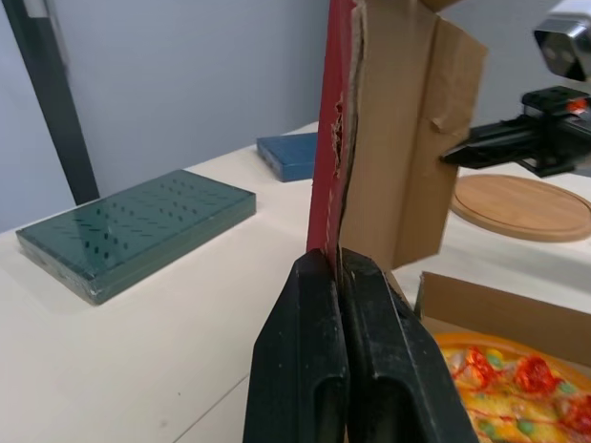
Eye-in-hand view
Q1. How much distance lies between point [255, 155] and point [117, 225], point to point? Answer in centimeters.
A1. 33.1 cm.

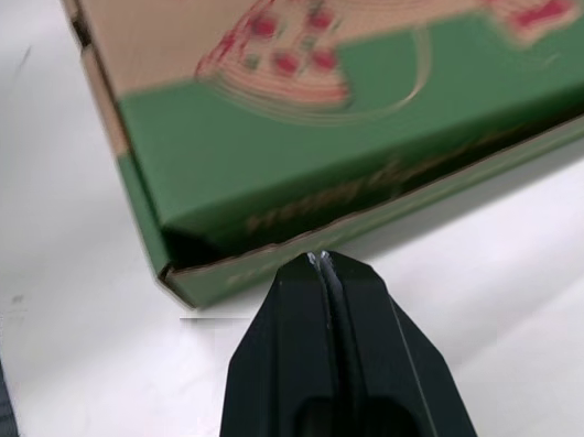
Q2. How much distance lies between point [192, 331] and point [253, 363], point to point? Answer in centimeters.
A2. 9.0 cm.

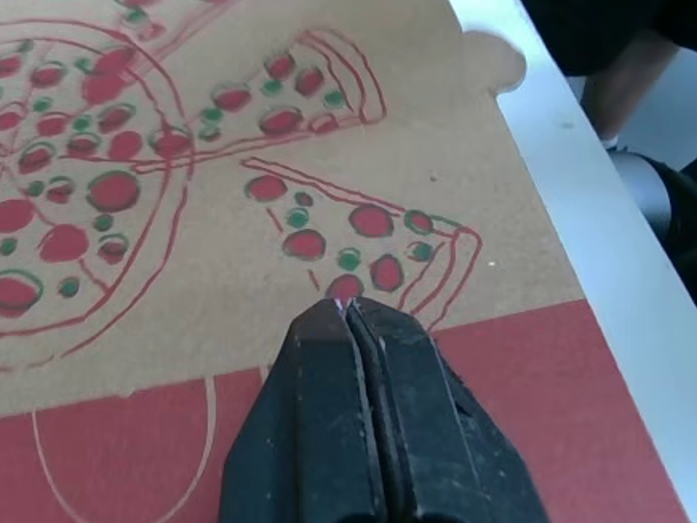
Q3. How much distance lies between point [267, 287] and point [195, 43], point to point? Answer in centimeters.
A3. 7.1 cm.

